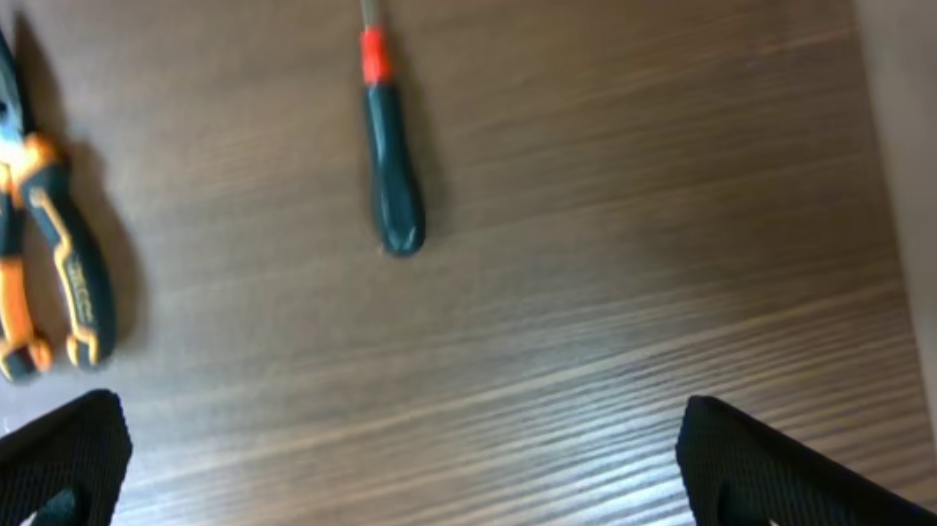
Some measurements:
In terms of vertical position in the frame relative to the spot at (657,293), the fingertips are further down.
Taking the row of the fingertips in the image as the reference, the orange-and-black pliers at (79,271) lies above it.
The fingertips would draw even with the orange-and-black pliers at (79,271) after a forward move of 5.5 inches.
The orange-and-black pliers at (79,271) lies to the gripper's left.
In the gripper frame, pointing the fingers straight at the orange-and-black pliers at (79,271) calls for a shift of 5.6 inches left and 2.2 inches down.
